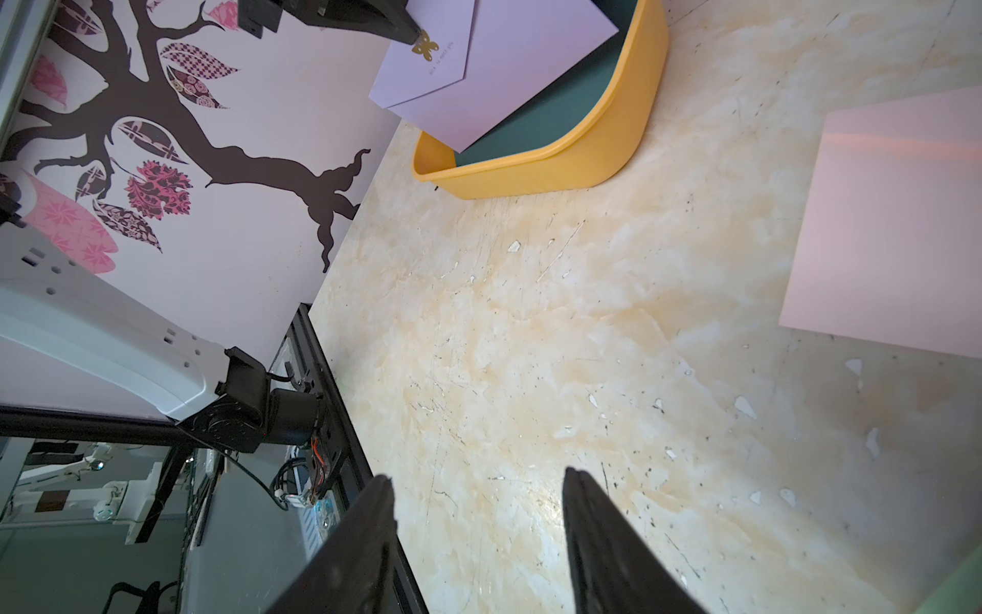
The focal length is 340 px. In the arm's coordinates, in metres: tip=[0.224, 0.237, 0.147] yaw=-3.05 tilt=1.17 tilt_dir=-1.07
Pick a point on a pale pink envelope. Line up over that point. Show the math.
Pale pink envelope: at (885, 282)
Spot straight below the gripper: (658, 504)
Error right in the image ≈ 0.113 m
Error up in the image ≈ 0.076 m
Image right, in the arm's axes = (cos(yaw), sin(yaw)) = (cos(-3.05), sin(-3.05)) = (-0.996, -0.091)
Image up, in the arm's axes = (-sin(yaw), cos(yaw)) = (0.091, -0.996)
Move = error right · image right + error up · image up = 0.113 · (-0.996, -0.091) + 0.076 · (0.091, -0.996) = (-0.106, -0.086) m
Target = tip + move = (0.224, 0.237) + (-0.106, -0.086) = (0.118, 0.151) m
Length of the move = √((-0.106)² + (-0.086)²) = 0.136 m
Already lined up (within 0.02 m)? 0.136 ≥ 0.02, so no
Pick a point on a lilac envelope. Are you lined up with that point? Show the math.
Lilac envelope: at (455, 92)
Spot straight below the gripper: (658, 504)
Error right in the image ≈ -0.069 m
Error up in the image ≈ 0.303 m
Image right, in the arm's axes = (cos(yaw), sin(yaw)) = (cos(-3.05), sin(-3.05)) = (-0.996, -0.091)
Image up, in the arm's axes = (-sin(yaw), cos(yaw)) = (0.091, -0.996)
Move = error right · image right + error up · image up = -0.069 · (-0.996, -0.091) + 0.303 · (0.091, -0.996) = (0.096, -0.296) m
Target = tip + move = (0.224, 0.237) + (0.096, -0.296) = (0.320, -0.059) m
Length of the move = √(0.096² + (-0.296)²) = 0.311 m
Lined up (within 0.02 m)? 0.311 ≥ 0.02, so no
